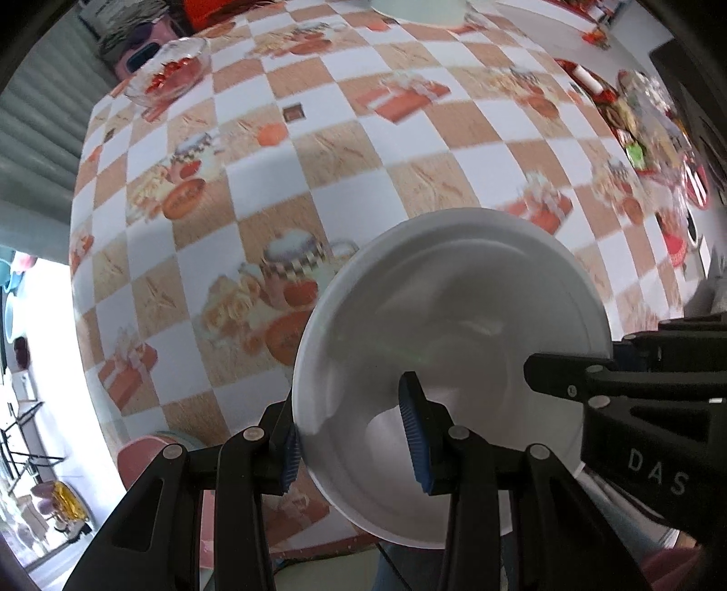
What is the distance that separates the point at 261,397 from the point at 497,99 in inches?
14.94

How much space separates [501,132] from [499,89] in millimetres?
80

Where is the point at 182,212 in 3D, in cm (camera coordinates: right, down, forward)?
(-16.1, -8.9, 20.9)

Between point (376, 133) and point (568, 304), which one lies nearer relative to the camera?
point (568, 304)

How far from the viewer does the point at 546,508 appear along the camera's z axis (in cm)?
4.2

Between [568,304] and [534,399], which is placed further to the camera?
[534,399]

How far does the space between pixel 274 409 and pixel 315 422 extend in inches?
0.63

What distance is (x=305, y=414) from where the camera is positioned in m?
0.082

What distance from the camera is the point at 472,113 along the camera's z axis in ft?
0.701

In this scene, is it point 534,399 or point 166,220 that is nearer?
point 534,399

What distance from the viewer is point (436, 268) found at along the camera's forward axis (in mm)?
103

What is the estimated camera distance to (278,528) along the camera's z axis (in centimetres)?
19.1

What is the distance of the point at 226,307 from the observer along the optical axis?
0.668 ft

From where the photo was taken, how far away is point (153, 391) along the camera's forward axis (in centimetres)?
19.9

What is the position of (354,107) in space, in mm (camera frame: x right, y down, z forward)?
(-3, -192, 215)

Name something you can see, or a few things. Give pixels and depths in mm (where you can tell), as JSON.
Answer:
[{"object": "pink dish", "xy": [145, 454], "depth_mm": 172}, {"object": "pale green vessel", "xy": [418, 6]}, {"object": "table", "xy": [345, 181], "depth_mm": 209}]

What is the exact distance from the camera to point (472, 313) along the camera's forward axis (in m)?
0.121
